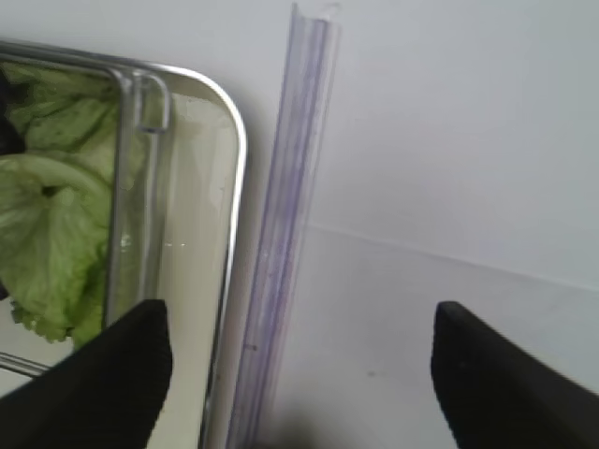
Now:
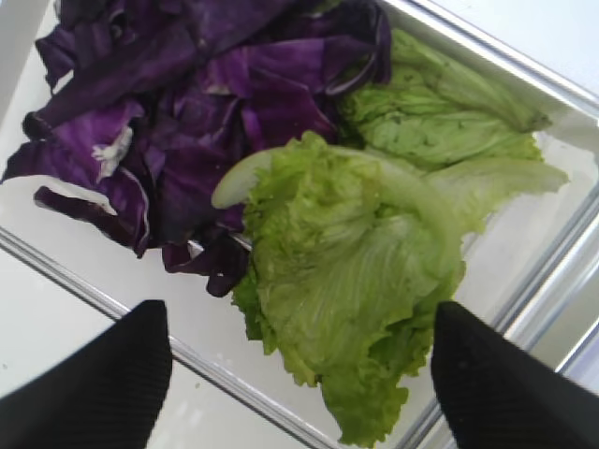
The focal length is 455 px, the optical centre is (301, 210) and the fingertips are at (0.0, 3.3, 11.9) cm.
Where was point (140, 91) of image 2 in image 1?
out of view
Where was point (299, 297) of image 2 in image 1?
[23, 276]
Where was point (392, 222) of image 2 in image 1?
[59, 197]
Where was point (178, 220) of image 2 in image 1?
out of view
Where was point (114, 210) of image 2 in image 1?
out of view
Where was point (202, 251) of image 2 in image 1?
out of view
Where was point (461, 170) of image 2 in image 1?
[90, 144]
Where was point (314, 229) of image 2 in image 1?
out of view
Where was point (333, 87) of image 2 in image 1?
out of view
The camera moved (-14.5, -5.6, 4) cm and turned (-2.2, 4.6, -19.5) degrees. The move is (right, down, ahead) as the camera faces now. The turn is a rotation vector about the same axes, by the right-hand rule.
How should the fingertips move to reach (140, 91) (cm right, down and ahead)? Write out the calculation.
Same point in image 1: out of view, so can't triangulate
Estimated depth ≈ 16.0 cm
Right of the camera = (x - centre x) · depth / focal length = (140 - 301) · 16.0 / 455 = -5.7 cm
Down from the camera = (y - centre y) · depth / focal length = (91 - 210) · 16.0 / 455 = -4.2 cm
Offset = (right, down, depth) - fingertips = (-5.7, -4.2, 16.0) - (0.0, 3.3, 11.9) = (-5.7, -7.5, 4.1) cm
Between the fingers? no
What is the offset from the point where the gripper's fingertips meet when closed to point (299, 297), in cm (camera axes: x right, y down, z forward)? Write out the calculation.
Same point in image 1: (23, 276)
Lens distortion: small
With the camera's turn undone = (23, 276) rotated by (2.2, -4.6, 19.5) degrees = (-33, 154)
Parallax in x = -33 - 299 = -332 px
Pixels from centre = -33 - 301 = -334 px
Depth = (focal length · move right - pixels from centre · move ahead) / parallax = (455 · (-14.5) - (-334) · 4) / (-332) = (-6597.5 - (-1336)) / (-332) = -5261.5 / (-332) = 15.8 cm
Right of the camera = (x - centre x) · depth / focal length = (299 - 301) · 15.8 / 455 = -0.1 cm
Down from the camera = (y - centre y) · depth / focal length = (297 - 210) · 15.8 / 455 = 3.0 cm
Offset = (right, down, depth) - fingertips = (-0.1, 3.0, 15.8) - (0.0, 3.3, 11.9) = (-0.1, -0.3, 3.9) cm
Between the fingers? no
